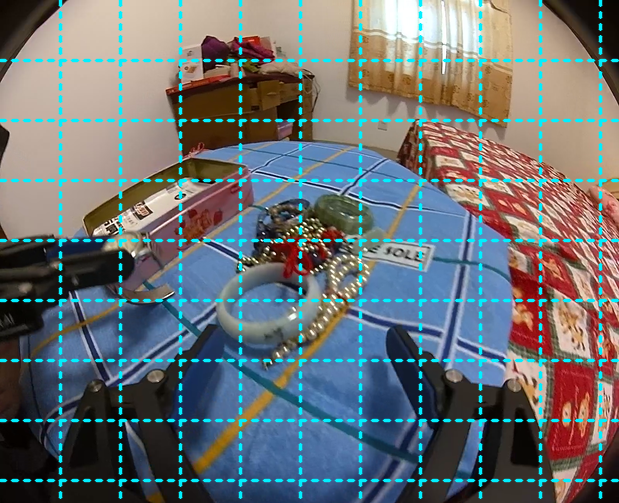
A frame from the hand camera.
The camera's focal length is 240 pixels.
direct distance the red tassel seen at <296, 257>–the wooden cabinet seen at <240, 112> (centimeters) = 122
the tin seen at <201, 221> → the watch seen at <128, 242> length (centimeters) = 11
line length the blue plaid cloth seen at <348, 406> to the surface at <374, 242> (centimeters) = 15
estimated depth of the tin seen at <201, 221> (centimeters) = 23
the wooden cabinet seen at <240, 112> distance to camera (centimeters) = 104
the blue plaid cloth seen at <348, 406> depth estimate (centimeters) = 10
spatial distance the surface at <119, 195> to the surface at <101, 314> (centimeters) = 18
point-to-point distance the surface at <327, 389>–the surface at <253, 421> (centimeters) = 4
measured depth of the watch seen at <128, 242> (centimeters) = 12
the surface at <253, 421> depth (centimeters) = 10
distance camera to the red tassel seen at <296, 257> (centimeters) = 17
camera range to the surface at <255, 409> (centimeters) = 11
